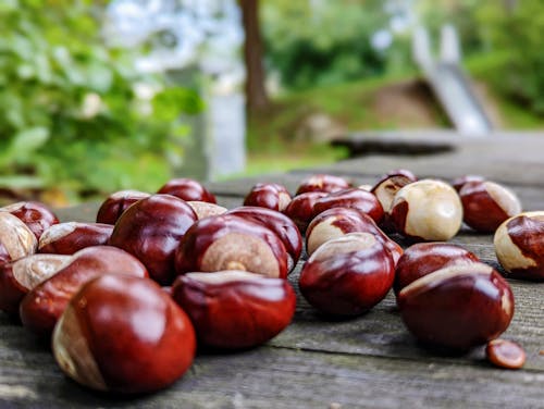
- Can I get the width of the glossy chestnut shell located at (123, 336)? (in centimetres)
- 3.2 cm
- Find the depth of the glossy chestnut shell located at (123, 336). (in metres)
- 0.239 m
